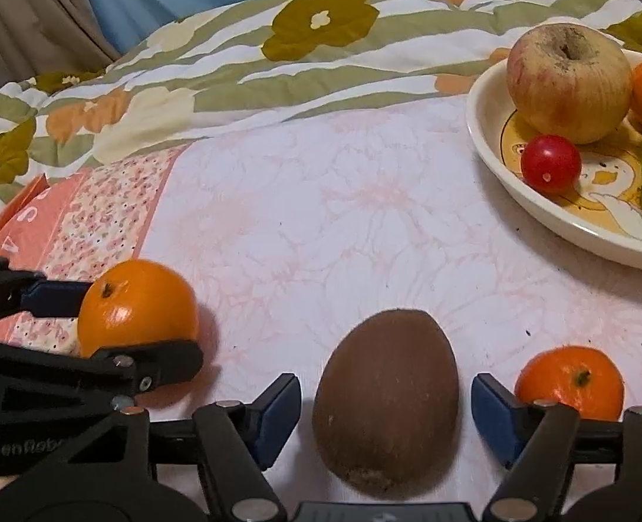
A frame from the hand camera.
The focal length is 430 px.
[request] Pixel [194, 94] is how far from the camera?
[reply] I'd say 78.2 centimeters.
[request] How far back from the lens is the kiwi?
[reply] That's 12.8 centimeters.
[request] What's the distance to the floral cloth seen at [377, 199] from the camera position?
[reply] Estimated at 23.6 centimeters.
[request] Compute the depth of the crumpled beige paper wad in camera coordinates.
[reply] This image doesn't seem to have a crumpled beige paper wad in it.
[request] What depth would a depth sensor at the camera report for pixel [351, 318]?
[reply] About 19.3 centimeters from the camera.
